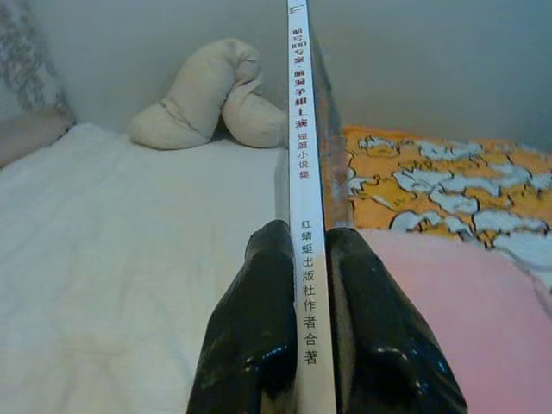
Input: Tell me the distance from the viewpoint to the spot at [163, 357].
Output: 37.6 cm.
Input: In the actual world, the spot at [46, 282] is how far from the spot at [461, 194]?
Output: 78.4 cm.
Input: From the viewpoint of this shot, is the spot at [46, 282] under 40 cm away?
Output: No.
